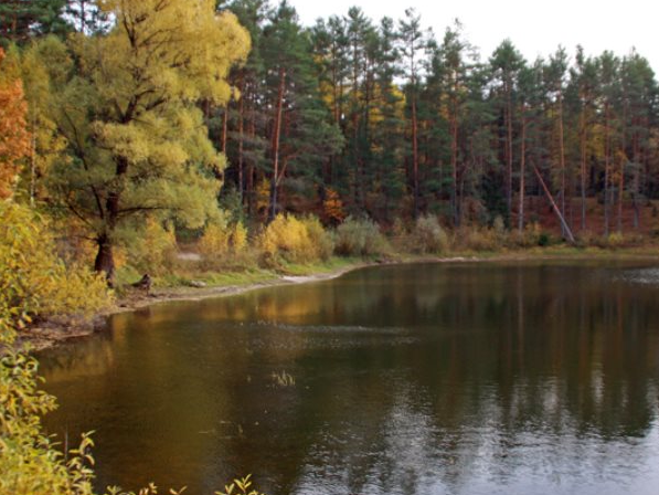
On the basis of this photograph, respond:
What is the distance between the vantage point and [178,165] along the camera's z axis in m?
23.9

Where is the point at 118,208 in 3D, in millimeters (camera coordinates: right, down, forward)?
(-7506, -1406, 24113)

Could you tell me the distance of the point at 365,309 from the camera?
83.9 ft

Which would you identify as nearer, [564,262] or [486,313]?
[486,313]

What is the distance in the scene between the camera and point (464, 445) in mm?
10600

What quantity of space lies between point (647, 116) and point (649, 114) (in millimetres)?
1401

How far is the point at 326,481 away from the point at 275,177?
129ft

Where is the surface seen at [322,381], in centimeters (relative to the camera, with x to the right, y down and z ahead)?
(-14, 288, 1460)

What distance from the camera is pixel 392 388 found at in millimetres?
14074

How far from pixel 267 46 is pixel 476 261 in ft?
74.9

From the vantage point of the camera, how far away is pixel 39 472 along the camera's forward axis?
419 cm

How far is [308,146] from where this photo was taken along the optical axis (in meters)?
55.0

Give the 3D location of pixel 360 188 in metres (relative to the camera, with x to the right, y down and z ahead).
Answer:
(2.84, -5.43, 61.38)

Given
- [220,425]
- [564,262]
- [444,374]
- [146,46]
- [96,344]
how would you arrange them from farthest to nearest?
[564,262] > [146,46] > [96,344] > [444,374] > [220,425]

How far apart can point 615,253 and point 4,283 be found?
57.7m

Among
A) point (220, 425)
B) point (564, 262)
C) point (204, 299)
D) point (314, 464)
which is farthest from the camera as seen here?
point (564, 262)

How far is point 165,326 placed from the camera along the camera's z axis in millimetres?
20744

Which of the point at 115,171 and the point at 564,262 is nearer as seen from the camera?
the point at 115,171

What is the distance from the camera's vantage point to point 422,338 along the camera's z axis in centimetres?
1992

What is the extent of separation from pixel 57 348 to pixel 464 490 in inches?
489

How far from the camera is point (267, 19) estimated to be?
5332cm

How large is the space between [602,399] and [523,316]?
36.8 ft

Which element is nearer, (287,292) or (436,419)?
(436,419)
